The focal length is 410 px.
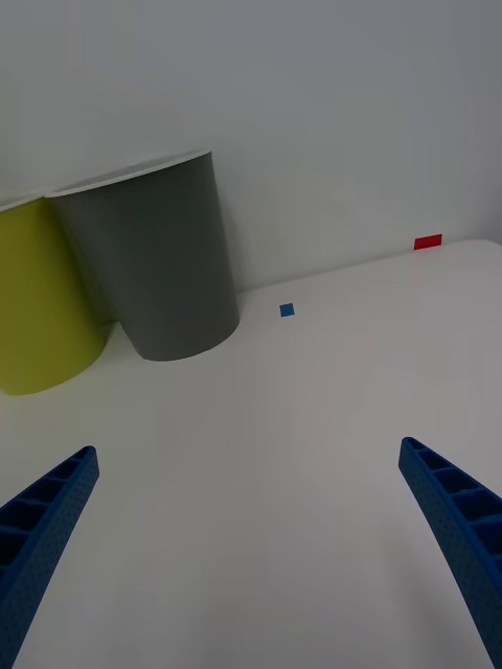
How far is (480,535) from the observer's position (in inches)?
4.07

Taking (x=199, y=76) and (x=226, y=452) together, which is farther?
(x=199, y=76)

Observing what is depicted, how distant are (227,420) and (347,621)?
21.9 cm

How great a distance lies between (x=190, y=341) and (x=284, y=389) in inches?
6.37

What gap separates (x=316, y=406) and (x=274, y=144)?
383mm

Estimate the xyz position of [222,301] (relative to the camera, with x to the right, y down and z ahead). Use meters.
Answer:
(-0.032, -0.048, 0.547)

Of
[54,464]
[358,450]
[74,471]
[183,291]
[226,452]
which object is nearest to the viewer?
[74,471]

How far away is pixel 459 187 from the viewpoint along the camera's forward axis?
23.13 inches

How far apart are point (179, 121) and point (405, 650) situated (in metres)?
0.619

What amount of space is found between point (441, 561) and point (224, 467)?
0.185 meters

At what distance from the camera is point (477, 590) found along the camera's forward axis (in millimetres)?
96

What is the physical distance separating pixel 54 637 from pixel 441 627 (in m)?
0.250

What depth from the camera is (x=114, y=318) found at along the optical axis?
28.40 inches

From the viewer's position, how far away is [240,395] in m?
0.450

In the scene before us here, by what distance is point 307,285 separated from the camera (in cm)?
64.7

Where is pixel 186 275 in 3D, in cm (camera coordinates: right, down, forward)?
(-7.3, -7.6, 50.2)

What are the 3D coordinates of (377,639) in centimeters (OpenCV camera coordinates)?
(7.1, 16.4, 22.1)

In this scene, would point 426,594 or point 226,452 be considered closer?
point 426,594

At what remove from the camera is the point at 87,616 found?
285 millimetres

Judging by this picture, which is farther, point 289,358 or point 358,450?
point 289,358

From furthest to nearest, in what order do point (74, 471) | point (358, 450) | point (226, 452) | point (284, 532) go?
point (226, 452), point (358, 450), point (284, 532), point (74, 471)

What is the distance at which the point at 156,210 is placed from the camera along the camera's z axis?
452 millimetres

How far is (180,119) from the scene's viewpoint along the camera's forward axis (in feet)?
1.880
